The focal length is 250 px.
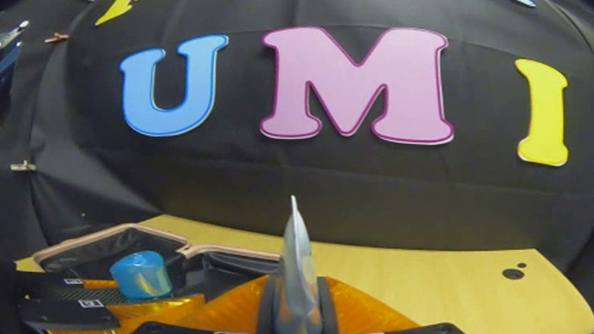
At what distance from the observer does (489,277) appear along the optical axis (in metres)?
0.320

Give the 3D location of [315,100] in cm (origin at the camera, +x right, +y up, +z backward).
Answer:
(3.3, 14.2, -43.8)

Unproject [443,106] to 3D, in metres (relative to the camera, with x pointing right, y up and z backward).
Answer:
(0.268, 0.136, -0.374)

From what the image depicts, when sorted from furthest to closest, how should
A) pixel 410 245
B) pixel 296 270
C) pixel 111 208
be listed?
1. pixel 111 208
2. pixel 410 245
3. pixel 296 270

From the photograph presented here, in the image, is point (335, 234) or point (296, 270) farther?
point (335, 234)

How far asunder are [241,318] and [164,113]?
588 millimetres

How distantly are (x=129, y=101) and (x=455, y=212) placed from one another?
0.863 meters

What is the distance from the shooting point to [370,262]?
0.457 m

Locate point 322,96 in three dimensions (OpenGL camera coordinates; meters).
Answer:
(0.046, 0.149, -0.431)

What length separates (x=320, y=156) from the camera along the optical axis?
1.554 ft

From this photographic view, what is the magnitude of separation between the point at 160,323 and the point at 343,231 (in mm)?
499

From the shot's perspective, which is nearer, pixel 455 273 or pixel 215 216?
pixel 455 273

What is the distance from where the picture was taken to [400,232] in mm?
484

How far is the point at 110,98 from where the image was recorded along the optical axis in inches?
19.25

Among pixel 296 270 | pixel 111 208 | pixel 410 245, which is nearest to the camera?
pixel 296 270

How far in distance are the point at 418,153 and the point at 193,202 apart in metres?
0.563

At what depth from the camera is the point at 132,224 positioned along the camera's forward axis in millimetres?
471

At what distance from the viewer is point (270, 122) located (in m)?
0.475

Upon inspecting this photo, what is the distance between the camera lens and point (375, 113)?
0.416 metres

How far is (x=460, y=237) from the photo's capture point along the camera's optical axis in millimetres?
441

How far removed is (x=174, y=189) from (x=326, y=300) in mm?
623

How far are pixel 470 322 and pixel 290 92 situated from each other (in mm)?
560
